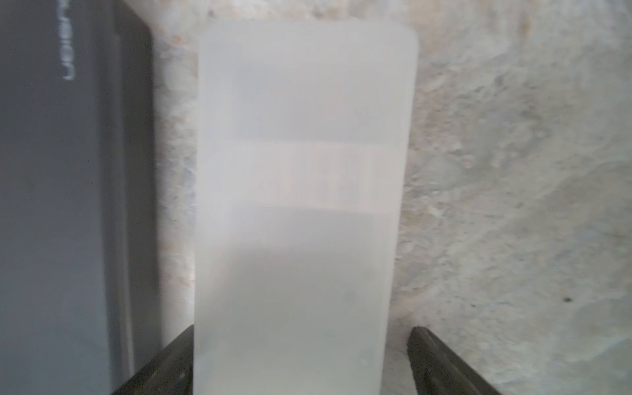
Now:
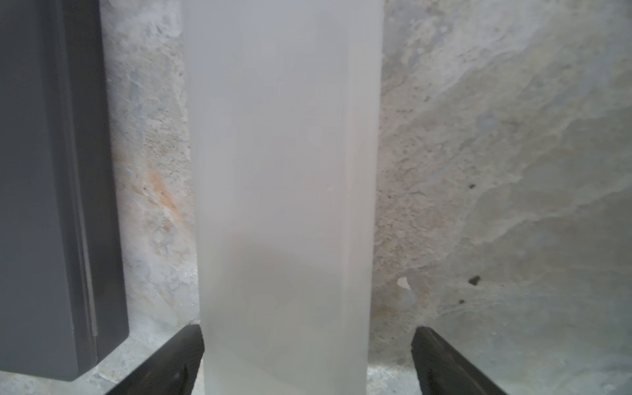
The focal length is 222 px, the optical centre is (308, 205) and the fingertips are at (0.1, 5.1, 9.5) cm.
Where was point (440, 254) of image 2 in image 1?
[529, 371]
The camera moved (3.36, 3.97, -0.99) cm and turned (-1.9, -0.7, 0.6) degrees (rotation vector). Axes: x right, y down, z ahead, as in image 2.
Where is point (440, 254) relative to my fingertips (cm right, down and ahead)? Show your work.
Same point in image 1: (529, 371)
Lens distortion: small
With the camera's turn undone = (529, 371) rotated by (1.9, 0.7, -0.6) degrees = (531, 359)
Disparity in y = 359 - 254 = 105 px
Pixels from centre = 359 - 205 = 154 px
Depth = (focal length * move down - pixels from centre * move ahead) / disparity = (222 * 3.97 - 154 * (-0.99)) / 105 = (881.34 - (-152.46)) / 105 = 1033.8 / 105 = 9.8 cm
Right of the camera ~ 5.9 cm
Down from the camera ~ 2.0 cm
From the fingertips = (right, down, depth) - fingertips = (5.9, 2.0, 9.8) - (0.1, 5.1, 9.5) = (5.8, -3.1, 0.3) cm
Between the fingers? no
